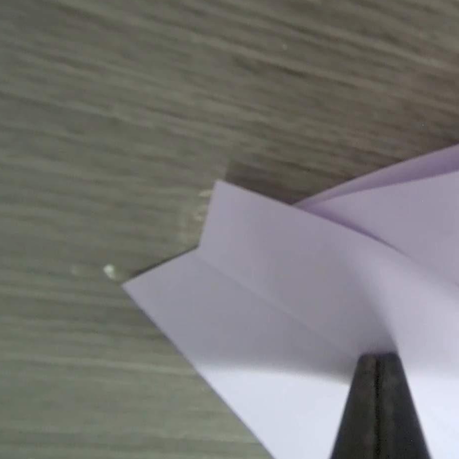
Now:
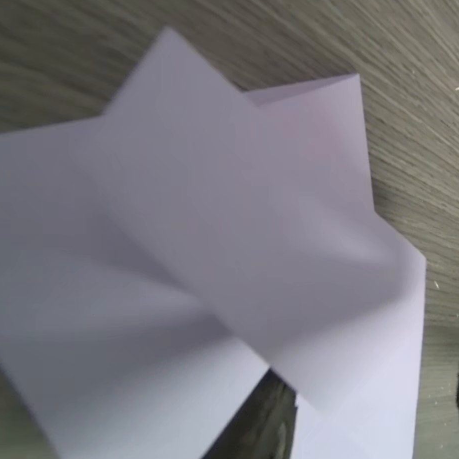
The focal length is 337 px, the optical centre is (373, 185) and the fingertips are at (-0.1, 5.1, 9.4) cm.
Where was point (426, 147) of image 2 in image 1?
out of view
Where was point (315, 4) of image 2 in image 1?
out of view
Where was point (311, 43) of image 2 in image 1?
out of view
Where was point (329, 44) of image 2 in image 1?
out of view
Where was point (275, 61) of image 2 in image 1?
[420, 113]
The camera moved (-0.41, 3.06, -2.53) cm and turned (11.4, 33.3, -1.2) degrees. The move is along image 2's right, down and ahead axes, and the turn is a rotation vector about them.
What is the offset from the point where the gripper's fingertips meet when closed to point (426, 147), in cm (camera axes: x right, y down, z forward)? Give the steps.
Same point in image 1: out of view, so can't triangulate
Depth by eye ≈ 13.2 cm
Right of the camera = (x - centre x) · depth / focal length = (426 - 373) · 13.2 / 337 = 2.1 cm
Down from the camera = (y - centre y) · depth / focal length = (147 - 185) · 13.2 / 337 = -1.5 cm
Offset = (right, down, depth) - fingertips = (2.1, -1.5, 13.2) - (-0.1, 5.1, 9.4) = (2.2, -6.6, 3.8) cm
Would the fingertips close on that exact spot? no
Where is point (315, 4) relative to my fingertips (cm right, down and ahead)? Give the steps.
Same point in image 1: out of view, so can't triangulate
Depth by eye ≈ 9.2 cm
Right of the camera ≈ -1.6 cm
Down from the camera ≈ -4.6 cm
Offset = (right, down, depth) - fingertips = (-1.6, -4.6, 9.2) - (-0.1, 5.1, 9.4) = (-1.5, -9.7, -0.2) cm
Would the fingertips close on that exact spot? no
